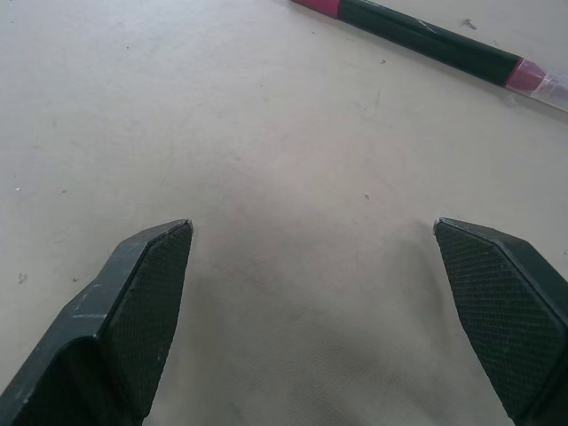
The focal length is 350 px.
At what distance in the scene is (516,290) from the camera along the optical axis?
0.215 feet

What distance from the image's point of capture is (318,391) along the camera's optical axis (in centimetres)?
9.0

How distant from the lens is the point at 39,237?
11.1 cm

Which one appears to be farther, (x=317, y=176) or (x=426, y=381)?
(x=317, y=176)

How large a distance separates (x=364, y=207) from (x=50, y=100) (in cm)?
13.2

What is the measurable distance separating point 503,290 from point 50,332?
0.08 m

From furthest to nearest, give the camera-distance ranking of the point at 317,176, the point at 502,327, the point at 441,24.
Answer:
the point at 441,24
the point at 317,176
the point at 502,327

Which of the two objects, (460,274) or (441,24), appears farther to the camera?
(441,24)

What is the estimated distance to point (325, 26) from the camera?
157 mm

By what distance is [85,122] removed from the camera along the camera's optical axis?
133 mm

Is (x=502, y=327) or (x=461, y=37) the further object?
(x=461, y=37)

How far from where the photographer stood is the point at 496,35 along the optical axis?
0.502 feet

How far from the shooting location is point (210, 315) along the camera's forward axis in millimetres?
99

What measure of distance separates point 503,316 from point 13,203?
0.484ft

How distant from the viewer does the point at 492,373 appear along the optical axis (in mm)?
73

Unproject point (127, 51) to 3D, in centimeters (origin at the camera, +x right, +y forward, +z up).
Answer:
(-7.0, 15.1, 7.2)

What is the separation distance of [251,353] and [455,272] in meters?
0.06

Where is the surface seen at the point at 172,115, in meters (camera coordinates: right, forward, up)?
(-0.044, 0.134, 0.038)

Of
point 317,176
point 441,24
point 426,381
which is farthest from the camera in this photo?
point 441,24

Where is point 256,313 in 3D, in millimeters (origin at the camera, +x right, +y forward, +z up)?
(-8, 99, -28)

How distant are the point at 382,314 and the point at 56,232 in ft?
0.35

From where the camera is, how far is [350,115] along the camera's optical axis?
0.13 metres

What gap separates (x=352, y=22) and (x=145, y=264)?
140 mm
